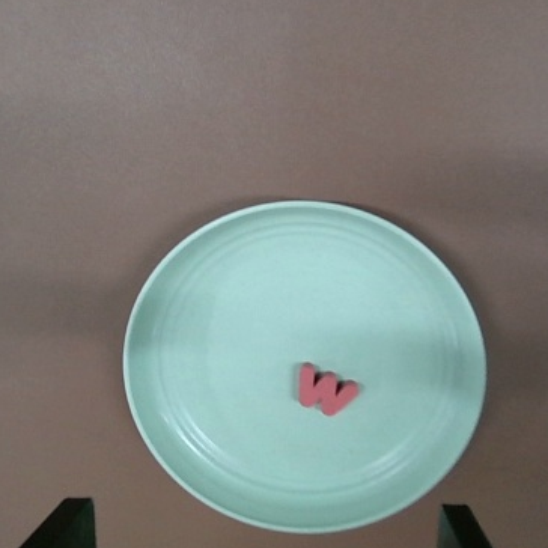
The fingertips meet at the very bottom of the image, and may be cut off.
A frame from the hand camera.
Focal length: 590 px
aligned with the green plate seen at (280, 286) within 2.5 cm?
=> No.
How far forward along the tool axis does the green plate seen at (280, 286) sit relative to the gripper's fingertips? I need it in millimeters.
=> 170
